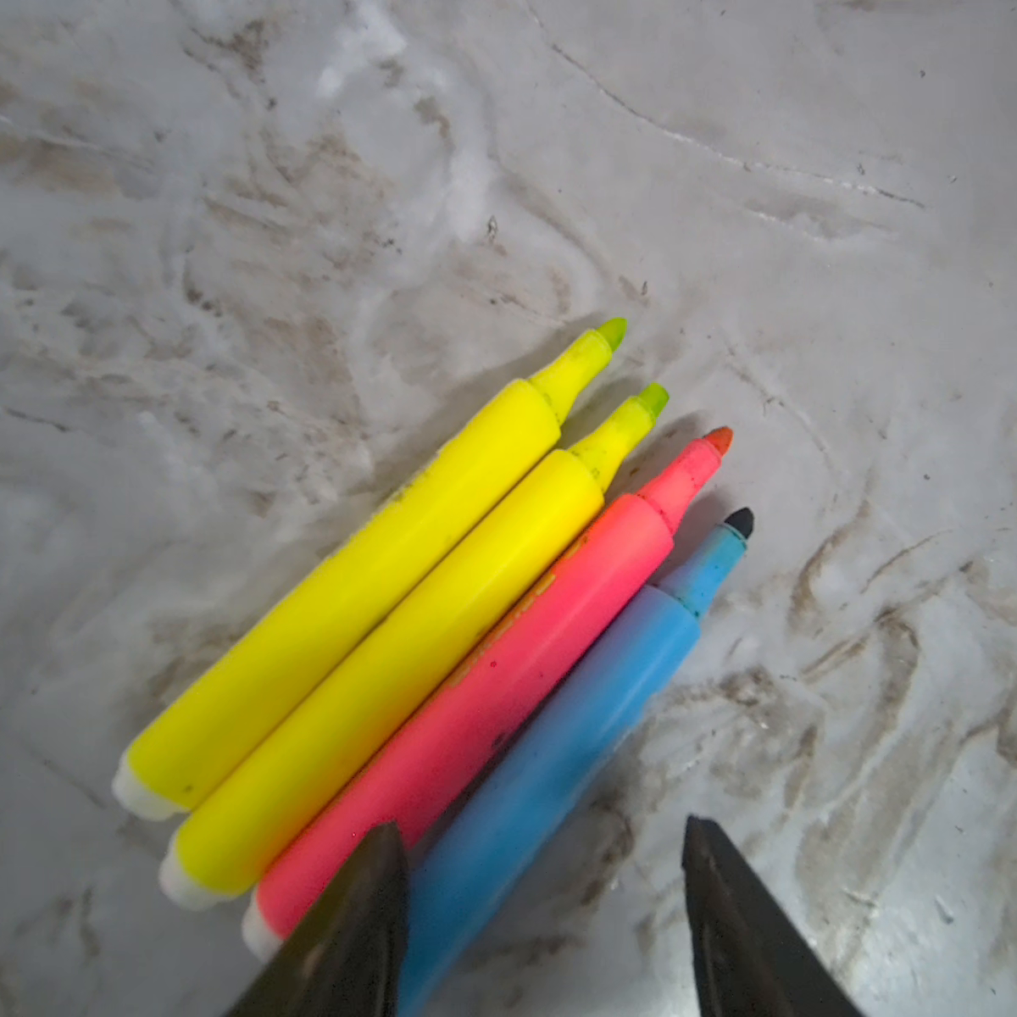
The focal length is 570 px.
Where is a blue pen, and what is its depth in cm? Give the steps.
Pixel: (590, 696)
Opposite edges: (520, 737), (588, 788)
Apparent span = √((588 − 520)² + (788 − 737)²) = 85 px
Physical span ≈ 1.5 cm
Depth = focal length × physical span / apparent span = 570 × 1.5 / 85 = 10.1 cm
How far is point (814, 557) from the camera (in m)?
0.127
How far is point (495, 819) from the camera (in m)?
0.101
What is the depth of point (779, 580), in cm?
12.5
